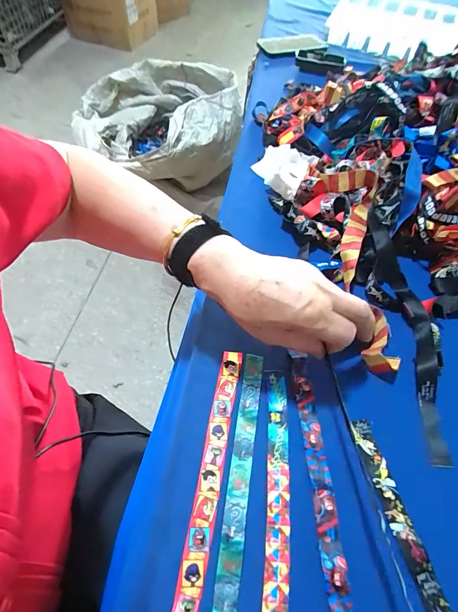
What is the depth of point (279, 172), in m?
0.491
